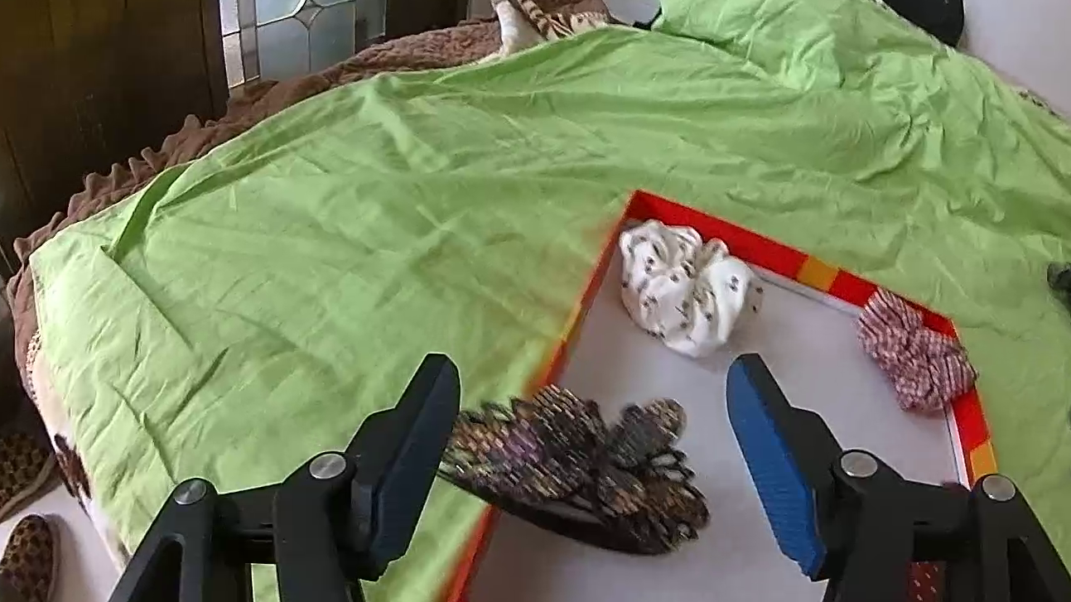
Is it accurate to tell a viewer of this photo that the red-and-white scrunchie at (919, 351) sits on the right side of the dark patterned scrunchie at (591, 464)? Yes
If the dark patterned scrunchie at (591, 464) rolls and bumps the red-and-white scrunchie at (919, 351), does the red-and-white scrunchie at (919, 351) get pushed left or right as the camera sees it? Right
Suppose a laser rangefinder on the camera measures both. Which reflection returns later, the white scrunchie at (687, 289) or the dark patterned scrunchie at (591, 464)? The white scrunchie
If the image were flipped top to bottom before planning, on which side, right or left, would the red-rimmed box lid appear? Right
Would cropping away the right half of this picture keep the red-rimmed box lid in view? No
